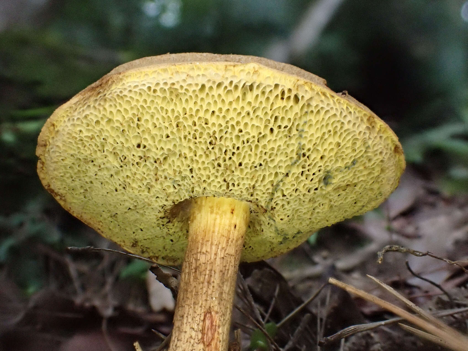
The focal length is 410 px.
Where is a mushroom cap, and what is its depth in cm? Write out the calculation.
Location: (216, 151)
Edge pixels: (36, 151), (401, 154)
Apparent span = √((401 - 36)² + (154 - 151)²) = 365 px
Real span ≈ 6.6 cm
Depth = focal length · real span / apparent span = 410 · 6.6 / 365 = 7.4 cm
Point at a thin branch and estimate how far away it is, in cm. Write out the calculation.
Location: (115, 251)
Edge pixels: (66, 248), (179, 270)
Apparent span = √((179 - 66)² + (270 - 248)²) = 115 px
Real span ≈ 2.2 cm
Depth = focal length · real span / apparent span = 410 · 2.2 / 115 = 7.8 cm
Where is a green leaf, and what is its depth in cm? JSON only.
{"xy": [134, 270], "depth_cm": 12.1}
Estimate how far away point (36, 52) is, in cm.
16.2
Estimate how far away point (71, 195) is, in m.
0.09
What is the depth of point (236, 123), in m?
0.07
